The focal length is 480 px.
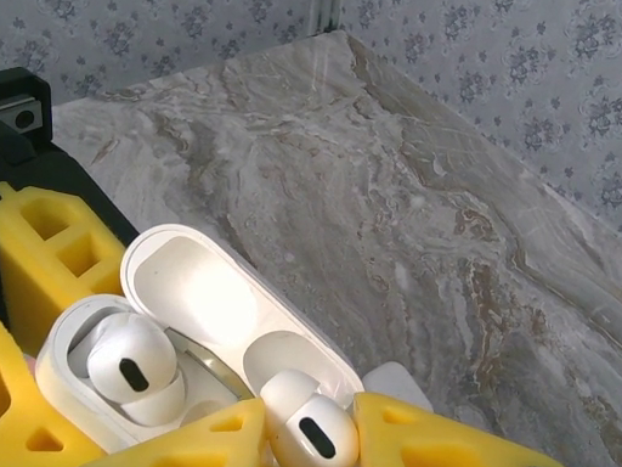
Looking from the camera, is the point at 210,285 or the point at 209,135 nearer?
the point at 210,285

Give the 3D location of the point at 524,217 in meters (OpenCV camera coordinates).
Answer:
(0.247, -0.019, 0.552)

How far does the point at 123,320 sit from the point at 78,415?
0.070 ft

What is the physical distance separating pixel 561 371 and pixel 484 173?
10.32 inches

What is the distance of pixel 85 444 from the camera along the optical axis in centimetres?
9.3

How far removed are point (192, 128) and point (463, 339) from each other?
1.326 ft

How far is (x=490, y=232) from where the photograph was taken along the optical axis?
1.741ft

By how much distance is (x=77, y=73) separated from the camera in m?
0.660

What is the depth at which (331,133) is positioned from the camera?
0.617 metres

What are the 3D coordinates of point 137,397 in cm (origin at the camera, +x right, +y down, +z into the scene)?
(-3.1, 3.0, 8.5)

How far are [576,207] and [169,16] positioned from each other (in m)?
0.608

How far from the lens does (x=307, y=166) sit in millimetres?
573

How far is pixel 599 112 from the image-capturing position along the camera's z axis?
531 mm

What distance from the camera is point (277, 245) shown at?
1.608 feet

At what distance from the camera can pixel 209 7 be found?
715 mm

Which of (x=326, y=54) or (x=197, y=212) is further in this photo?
(x=326, y=54)

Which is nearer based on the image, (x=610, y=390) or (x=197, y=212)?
(x=610, y=390)

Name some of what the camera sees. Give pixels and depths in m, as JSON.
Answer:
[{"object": "seated earbud", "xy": [133, 367], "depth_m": 0.082}, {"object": "lid", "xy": [221, 294], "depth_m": 0.095}]
